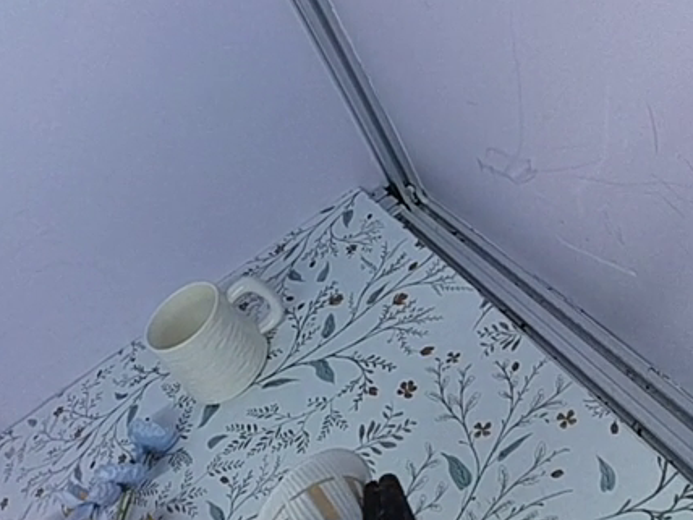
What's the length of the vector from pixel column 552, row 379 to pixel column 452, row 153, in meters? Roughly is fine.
0.25
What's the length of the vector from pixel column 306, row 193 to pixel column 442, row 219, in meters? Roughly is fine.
0.17
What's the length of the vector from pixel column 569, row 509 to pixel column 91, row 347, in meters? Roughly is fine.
0.60
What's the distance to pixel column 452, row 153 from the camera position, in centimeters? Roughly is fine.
53
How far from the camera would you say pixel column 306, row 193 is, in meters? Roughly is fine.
0.69
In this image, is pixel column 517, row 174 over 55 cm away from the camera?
No.
